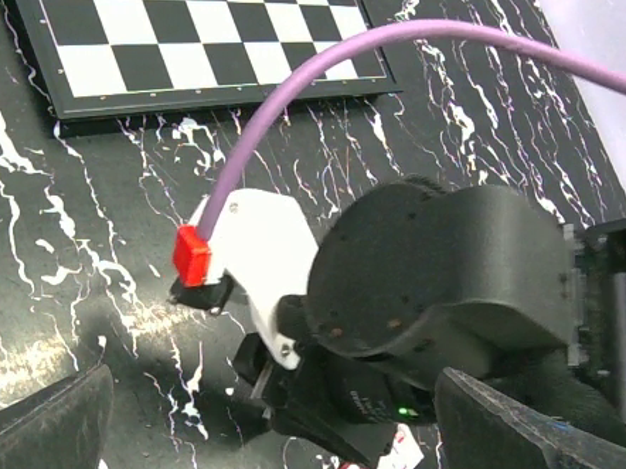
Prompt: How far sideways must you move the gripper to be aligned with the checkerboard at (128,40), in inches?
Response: Maybe 4.1 inches left.

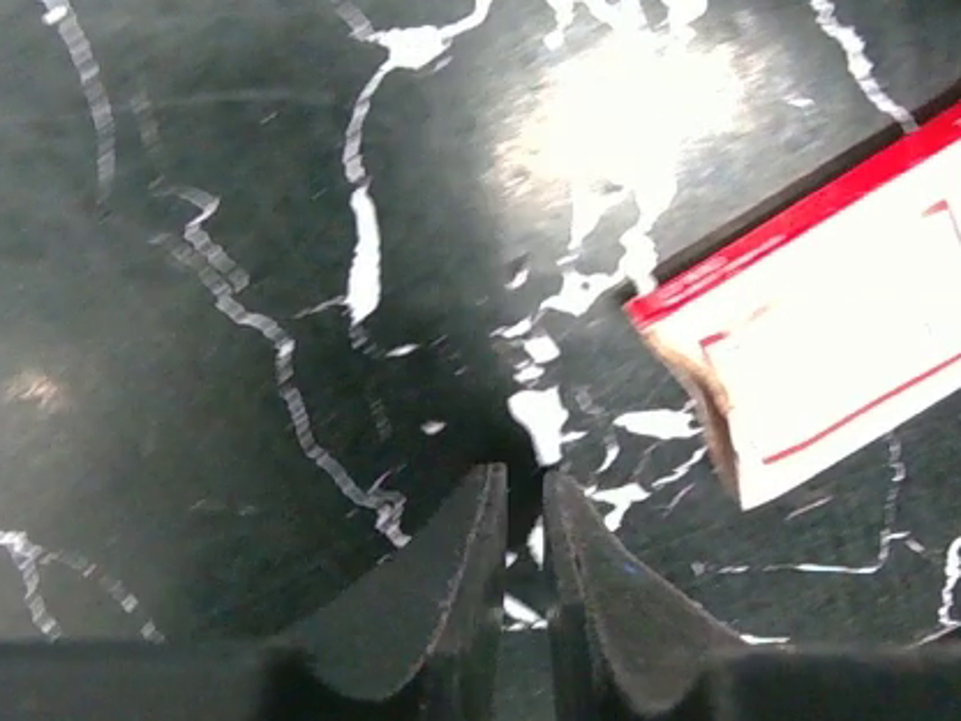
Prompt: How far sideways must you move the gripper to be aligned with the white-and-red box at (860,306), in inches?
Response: Maybe 2.0 inches right.

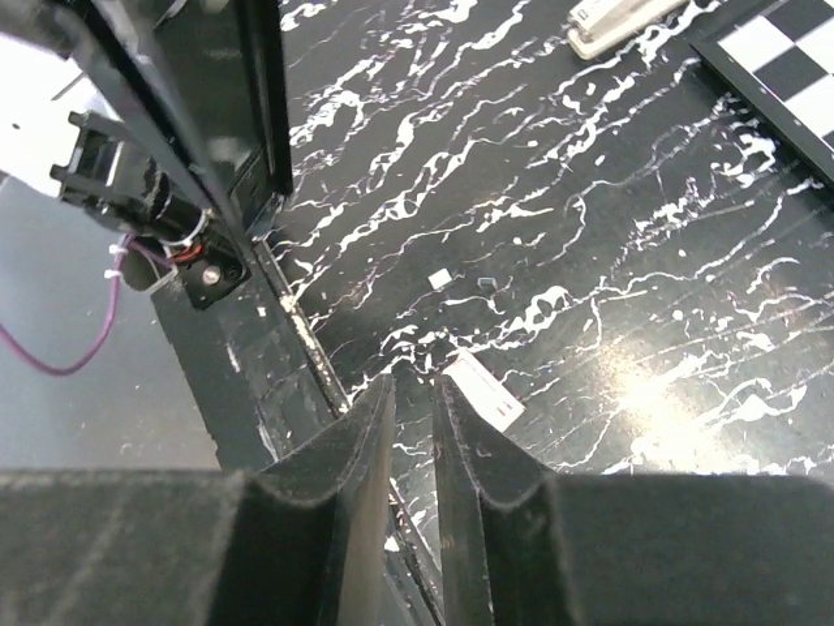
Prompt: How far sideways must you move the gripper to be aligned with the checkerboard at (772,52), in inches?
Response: Maybe 10.5 inches right.

